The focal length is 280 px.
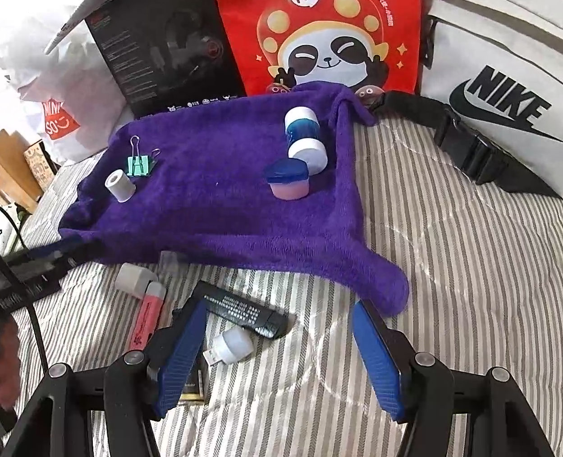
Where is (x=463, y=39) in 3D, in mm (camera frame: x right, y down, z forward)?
(192, -200, 194)

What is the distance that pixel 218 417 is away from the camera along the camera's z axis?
0.160 metres

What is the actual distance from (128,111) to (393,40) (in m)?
0.430

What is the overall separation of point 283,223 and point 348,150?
0.087 m

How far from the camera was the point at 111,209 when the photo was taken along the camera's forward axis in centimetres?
30.7

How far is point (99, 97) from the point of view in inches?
13.53

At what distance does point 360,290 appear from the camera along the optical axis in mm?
186

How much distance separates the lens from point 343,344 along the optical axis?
0.579ft

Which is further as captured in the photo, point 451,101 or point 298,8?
point 451,101

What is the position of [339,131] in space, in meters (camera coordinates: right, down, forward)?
(0.057, -0.095, 0.256)

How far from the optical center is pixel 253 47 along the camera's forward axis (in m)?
0.282

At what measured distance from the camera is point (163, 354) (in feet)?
0.243

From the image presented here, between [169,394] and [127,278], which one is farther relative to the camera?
[127,278]

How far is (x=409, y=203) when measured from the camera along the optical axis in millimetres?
232

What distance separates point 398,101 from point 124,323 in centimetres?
37.9

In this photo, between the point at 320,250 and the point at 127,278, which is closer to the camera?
the point at 320,250

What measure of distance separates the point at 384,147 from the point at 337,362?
0.222 metres

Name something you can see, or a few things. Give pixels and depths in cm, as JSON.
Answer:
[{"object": "small white roll", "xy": [120, 185], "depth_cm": 29.1}, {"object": "pink highlighter", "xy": [148, 314], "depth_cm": 20.8}, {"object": "red panda bag", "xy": [319, 16], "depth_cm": 23.6}, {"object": "blue lid", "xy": [288, 177], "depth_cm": 22.6}, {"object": "purple towel", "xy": [229, 205], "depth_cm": 26.4}, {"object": "black box", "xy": [166, 43], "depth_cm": 29.4}]
